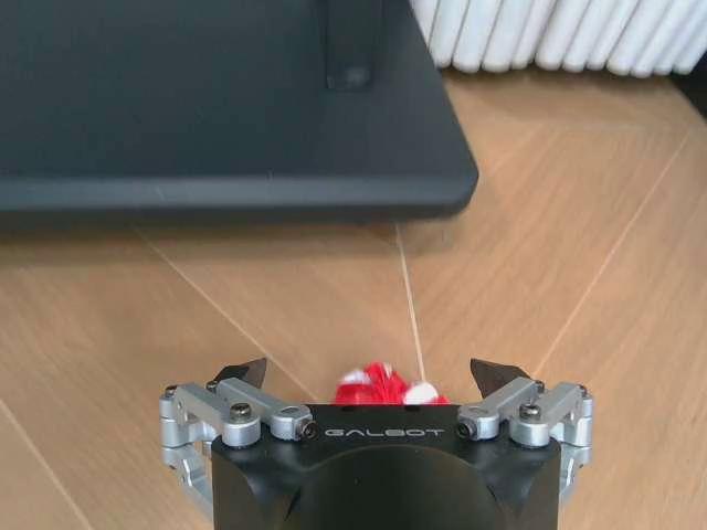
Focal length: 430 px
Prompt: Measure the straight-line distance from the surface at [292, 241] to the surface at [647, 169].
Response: Close to 16.4 inches.

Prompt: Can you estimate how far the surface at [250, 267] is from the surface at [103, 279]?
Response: About 4.5 inches apart.

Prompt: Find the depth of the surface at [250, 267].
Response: Maybe 14.0 inches.

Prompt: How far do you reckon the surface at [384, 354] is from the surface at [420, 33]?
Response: Roughly 12.6 inches in a straight line.

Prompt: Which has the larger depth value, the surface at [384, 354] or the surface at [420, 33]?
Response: The surface at [420, 33].

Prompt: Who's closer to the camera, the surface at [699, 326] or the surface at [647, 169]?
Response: The surface at [699, 326] is closer to the camera.

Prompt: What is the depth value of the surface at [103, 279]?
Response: The surface at [103, 279] sits about 13.2 inches away.

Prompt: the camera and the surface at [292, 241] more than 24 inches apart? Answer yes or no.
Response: no

